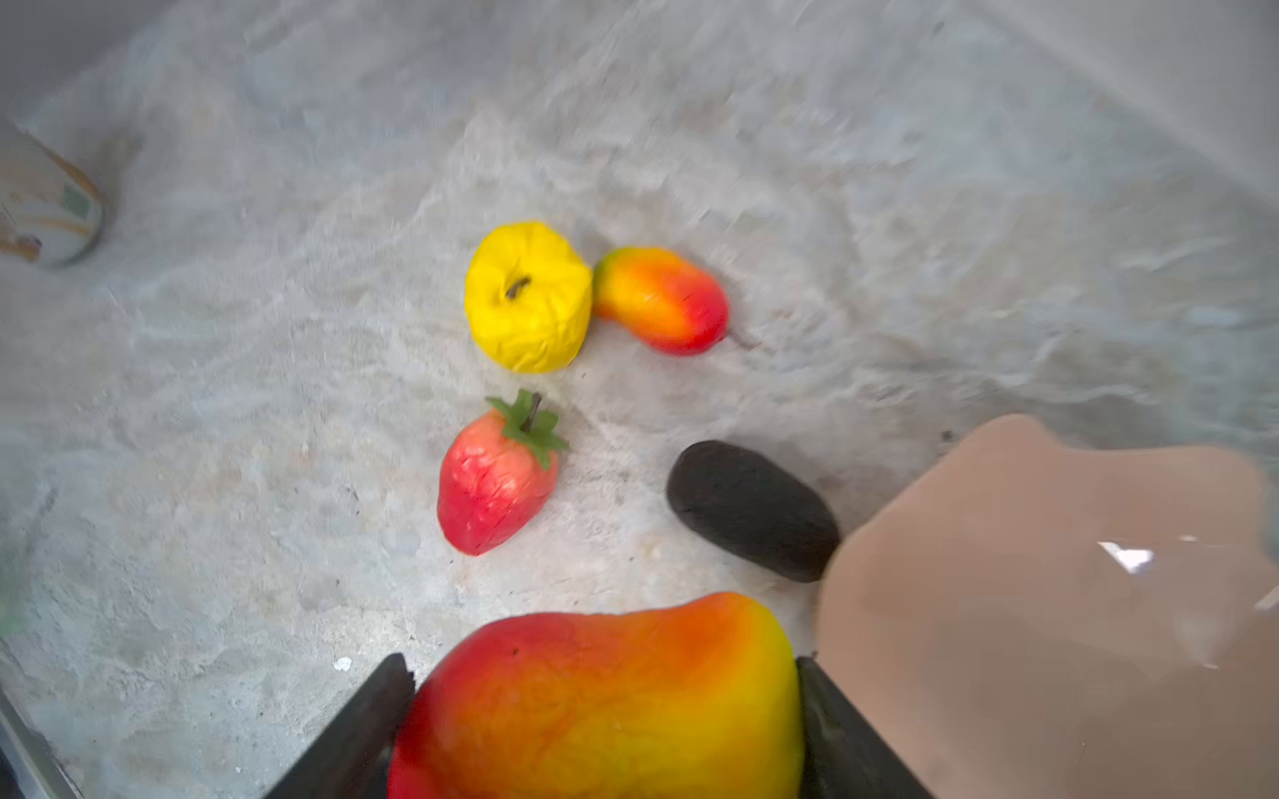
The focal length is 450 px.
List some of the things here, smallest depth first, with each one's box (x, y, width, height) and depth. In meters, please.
- black oval object: [666, 440, 173, 142]; 0.212 m
- red strawberry: [437, 389, 131, 166]; 0.215 m

